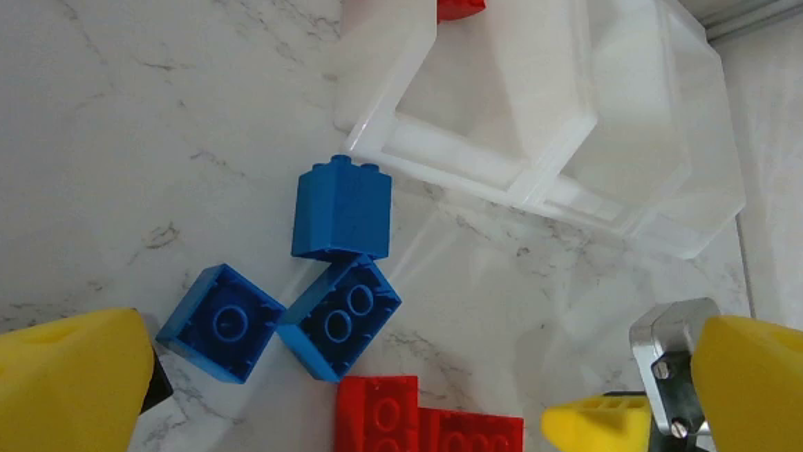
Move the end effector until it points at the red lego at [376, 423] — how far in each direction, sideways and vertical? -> left by 19 millimeters / down by 133 millimeters
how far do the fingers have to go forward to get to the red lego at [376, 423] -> 78 millimeters
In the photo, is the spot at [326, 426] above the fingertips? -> no
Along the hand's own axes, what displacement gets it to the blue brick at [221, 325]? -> left by 73 millimeters / down by 72 millimeters / forward by 73 millimeters
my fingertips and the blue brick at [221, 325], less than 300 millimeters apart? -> yes
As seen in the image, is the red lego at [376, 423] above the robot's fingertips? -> no
